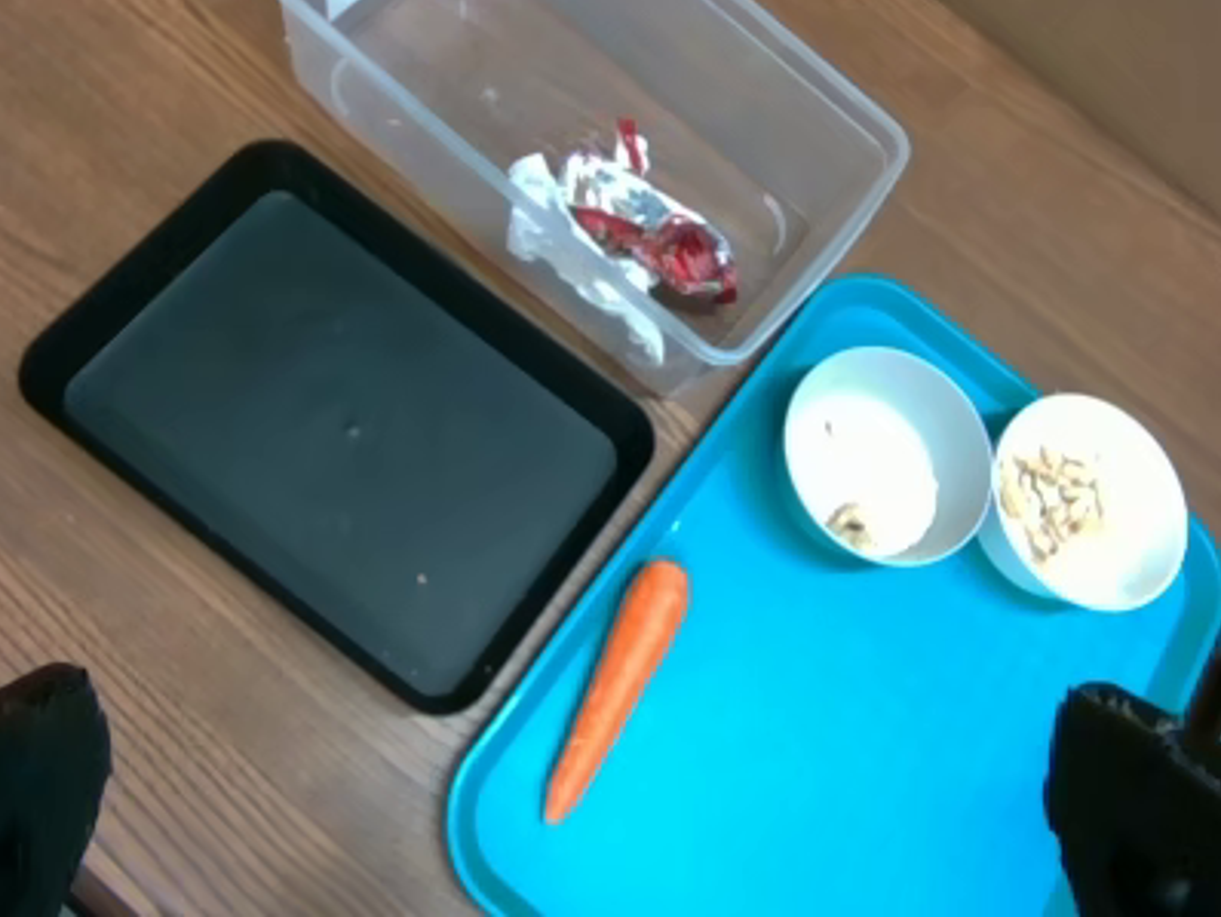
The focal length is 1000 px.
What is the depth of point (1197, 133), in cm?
66.6
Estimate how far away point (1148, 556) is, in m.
0.557
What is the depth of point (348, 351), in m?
0.537
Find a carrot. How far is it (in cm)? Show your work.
Location: (654, 599)
Endpoints: (546, 821), (674, 566)
Apparent span = √((674 − 546)² + (821 − 566)²) = 285 px
Actual span ≈ 13.6 cm
Distance = focal length × actual span / apparent span = 1000 × 13.6 / 285 = 47.7 cm
